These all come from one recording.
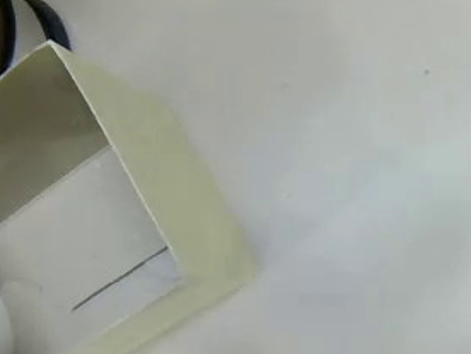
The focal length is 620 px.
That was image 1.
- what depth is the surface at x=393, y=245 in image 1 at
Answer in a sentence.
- The surface at x=393, y=245 in image 1 sits 23.4 cm from the camera.
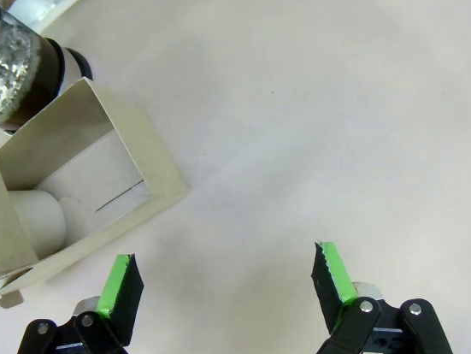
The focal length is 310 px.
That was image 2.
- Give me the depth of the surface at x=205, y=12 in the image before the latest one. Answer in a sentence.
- The surface at x=205, y=12 in the image before the latest one is at a depth of 27.2 cm.
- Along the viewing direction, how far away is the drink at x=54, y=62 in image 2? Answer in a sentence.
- The scene depth at the drink at x=54, y=62 in image 2 is 20.5 cm.
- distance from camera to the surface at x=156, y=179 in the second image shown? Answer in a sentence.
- From the lens, the surface at x=156, y=179 in the second image shown is about 17.3 cm away.
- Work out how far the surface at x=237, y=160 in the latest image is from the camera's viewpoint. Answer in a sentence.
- From where the picture was taken, the surface at x=237, y=160 in the latest image is about 24.5 cm away.
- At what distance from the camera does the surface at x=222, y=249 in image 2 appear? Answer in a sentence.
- The camera sees the surface at x=222, y=249 in image 2 at a depth of 24.1 cm.
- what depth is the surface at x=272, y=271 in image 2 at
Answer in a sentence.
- The camera's distance to the surface at x=272, y=271 in image 2 comes out to 23.7 cm.
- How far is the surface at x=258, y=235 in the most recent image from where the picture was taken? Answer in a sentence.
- As far as I can tell, the surface at x=258, y=235 in the most recent image is 24.0 cm from the camera.
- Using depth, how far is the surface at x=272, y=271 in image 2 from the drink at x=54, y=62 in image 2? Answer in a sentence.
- The distance separating the surface at x=272, y=271 in image 2 and the drink at x=54, y=62 in image 2 is roughly 24.0 cm.
